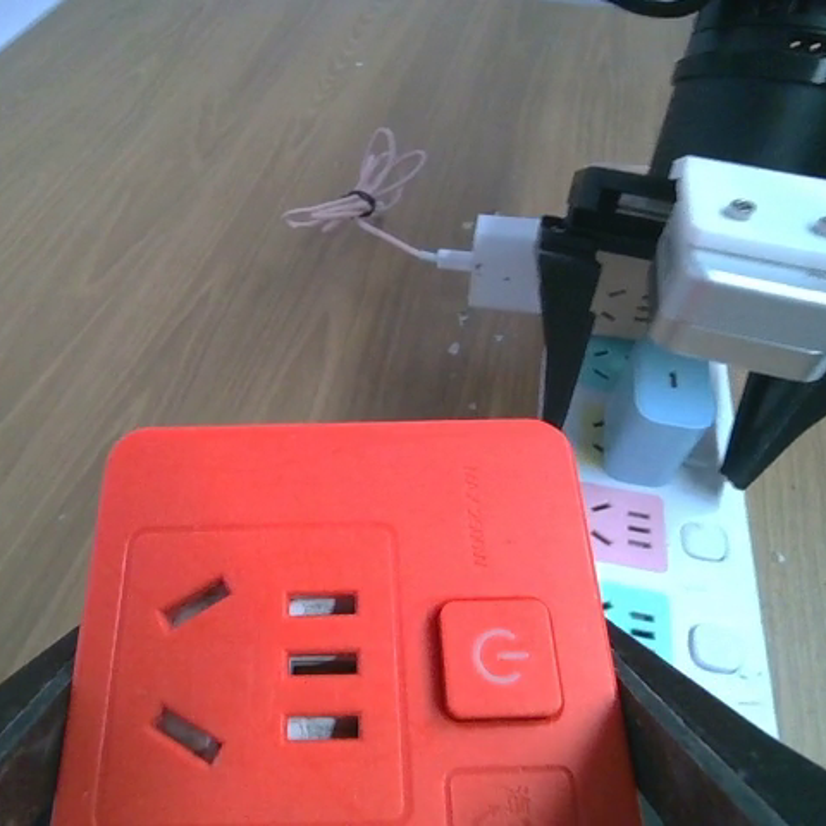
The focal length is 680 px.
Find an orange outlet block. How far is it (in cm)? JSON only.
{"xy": [343, 628], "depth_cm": 7.3}
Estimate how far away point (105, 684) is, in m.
0.071
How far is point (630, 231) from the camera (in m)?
0.219
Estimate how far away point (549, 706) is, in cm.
6.9
